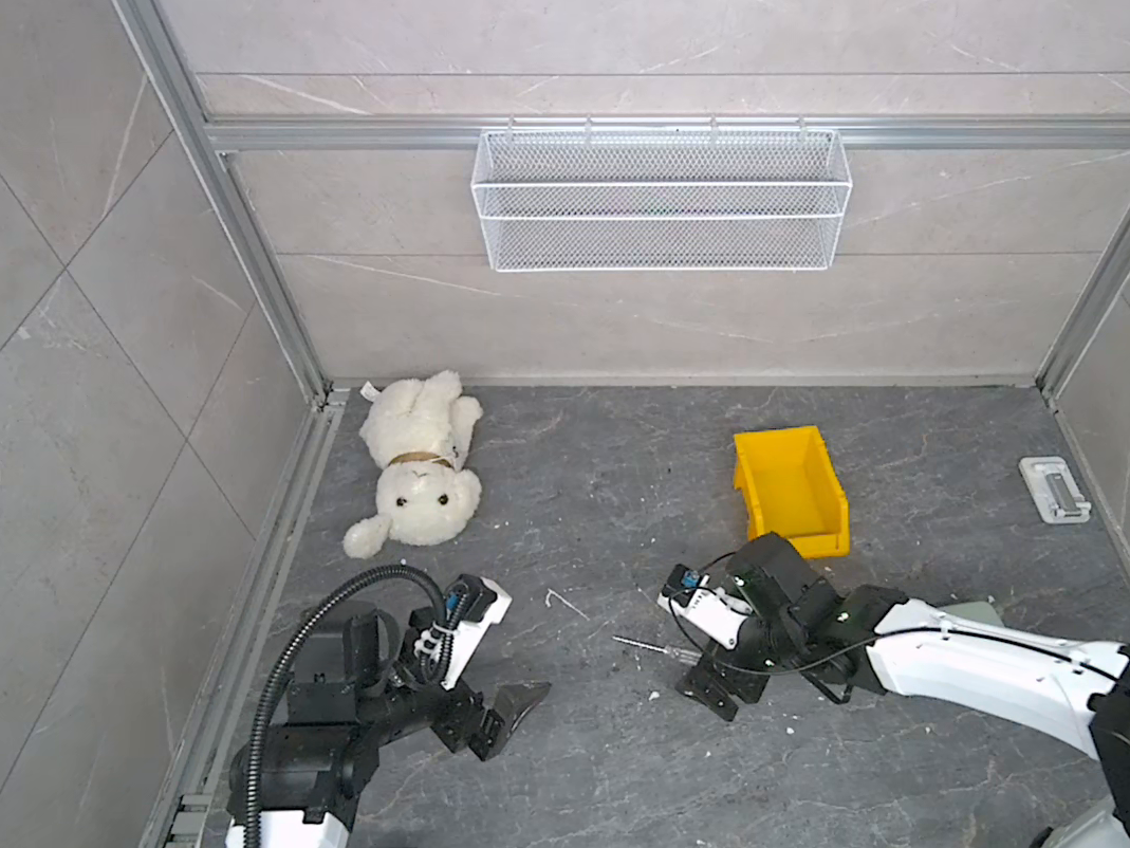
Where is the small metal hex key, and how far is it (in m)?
(568, 603), 0.988 m
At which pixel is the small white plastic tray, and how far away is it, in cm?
(1049, 480), 109.9 cm
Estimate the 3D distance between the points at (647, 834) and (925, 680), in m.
0.385
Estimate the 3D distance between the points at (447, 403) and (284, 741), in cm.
59.9
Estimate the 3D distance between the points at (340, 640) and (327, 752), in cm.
8.0
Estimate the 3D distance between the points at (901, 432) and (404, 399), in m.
0.733
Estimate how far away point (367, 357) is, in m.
1.236
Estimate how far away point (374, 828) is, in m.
0.817
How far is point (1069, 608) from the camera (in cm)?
98.9
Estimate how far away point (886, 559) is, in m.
1.032
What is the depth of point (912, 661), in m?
0.587
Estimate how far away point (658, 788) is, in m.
0.841
